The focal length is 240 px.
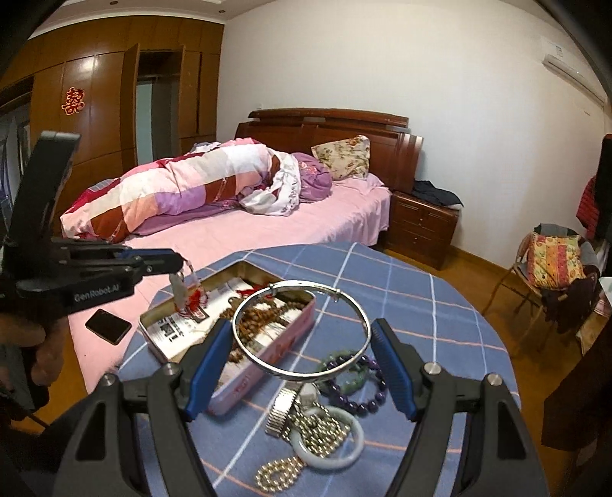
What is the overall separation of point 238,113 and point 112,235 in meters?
2.56

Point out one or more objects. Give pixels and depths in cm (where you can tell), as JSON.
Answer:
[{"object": "metal watch", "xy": [281, 413], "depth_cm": 19.7}, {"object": "pearl strand", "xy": [275, 474]}, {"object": "silver bangle", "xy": [302, 371]}, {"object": "red-beaded pendant necklace", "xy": [186, 293]}, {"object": "purple bead bracelet", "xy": [360, 386]}, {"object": "white jade bangle", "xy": [333, 440]}]

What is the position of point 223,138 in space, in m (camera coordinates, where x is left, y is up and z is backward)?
(1.062, 1.734, -2.874)

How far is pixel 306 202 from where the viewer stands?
49.50 inches

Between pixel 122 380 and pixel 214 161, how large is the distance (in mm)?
960

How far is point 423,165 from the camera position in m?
1.67

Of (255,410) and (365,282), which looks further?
(365,282)

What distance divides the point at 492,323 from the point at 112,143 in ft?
12.51

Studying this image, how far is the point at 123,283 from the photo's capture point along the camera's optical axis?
0.12m

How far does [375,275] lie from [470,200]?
1791 mm

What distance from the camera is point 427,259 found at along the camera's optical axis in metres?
1.60

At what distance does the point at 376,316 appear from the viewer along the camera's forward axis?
13.64 inches

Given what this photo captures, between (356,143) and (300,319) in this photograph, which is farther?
(356,143)

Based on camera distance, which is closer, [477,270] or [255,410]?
[255,410]

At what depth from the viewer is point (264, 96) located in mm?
2231

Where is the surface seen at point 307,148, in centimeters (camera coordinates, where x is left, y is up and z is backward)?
(-8.5, 102.5, -196.9)

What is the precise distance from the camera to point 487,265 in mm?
1615

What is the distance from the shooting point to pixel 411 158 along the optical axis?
1.52 m
